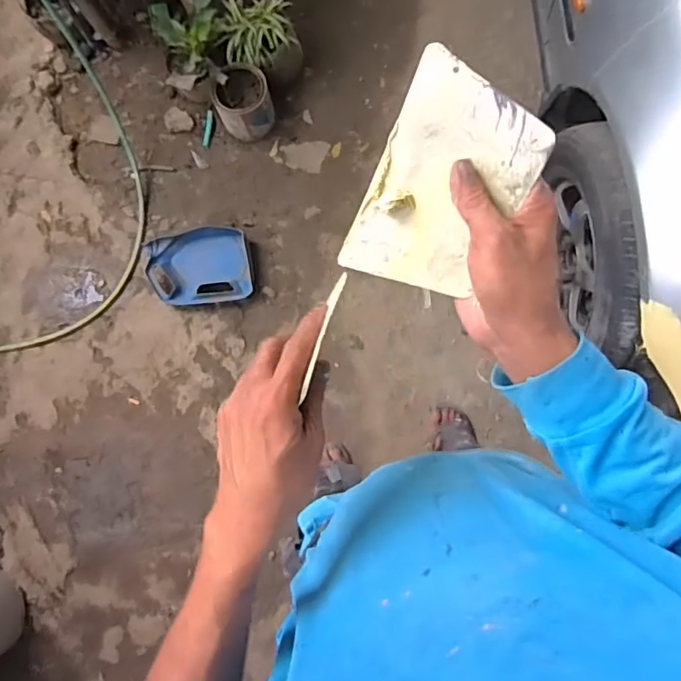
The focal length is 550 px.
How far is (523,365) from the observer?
35.3cm

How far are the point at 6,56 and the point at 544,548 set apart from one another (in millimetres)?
2118

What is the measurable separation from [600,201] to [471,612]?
946 mm

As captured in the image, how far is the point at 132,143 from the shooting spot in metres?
1.69

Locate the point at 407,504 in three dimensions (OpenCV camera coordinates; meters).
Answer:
(0.054, 0.133, 0.447)

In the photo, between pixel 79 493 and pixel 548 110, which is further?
pixel 79 493

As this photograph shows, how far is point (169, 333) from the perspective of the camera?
5.239ft

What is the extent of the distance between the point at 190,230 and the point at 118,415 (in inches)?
22.78

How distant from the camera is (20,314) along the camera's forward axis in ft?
5.50

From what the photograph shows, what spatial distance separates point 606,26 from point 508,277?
861 millimetres

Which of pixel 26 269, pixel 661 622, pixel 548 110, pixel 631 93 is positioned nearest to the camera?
pixel 661 622

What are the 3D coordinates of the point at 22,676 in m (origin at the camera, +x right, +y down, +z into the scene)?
(-0.906, 0.960, 1.577)

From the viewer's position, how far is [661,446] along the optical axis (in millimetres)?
353

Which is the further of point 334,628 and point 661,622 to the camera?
point 334,628

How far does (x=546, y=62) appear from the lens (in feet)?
4.28

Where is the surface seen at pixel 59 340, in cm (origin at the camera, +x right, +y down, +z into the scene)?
(-83.1, 0.1, 163.6)

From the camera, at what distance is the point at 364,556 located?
1.343 feet

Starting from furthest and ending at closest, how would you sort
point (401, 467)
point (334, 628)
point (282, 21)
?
point (282, 21), point (401, 467), point (334, 628)

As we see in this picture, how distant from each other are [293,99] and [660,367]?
4.100 feet

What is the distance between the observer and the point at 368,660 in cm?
30.4

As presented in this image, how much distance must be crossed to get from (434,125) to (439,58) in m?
0.04

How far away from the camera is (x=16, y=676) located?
1.57m
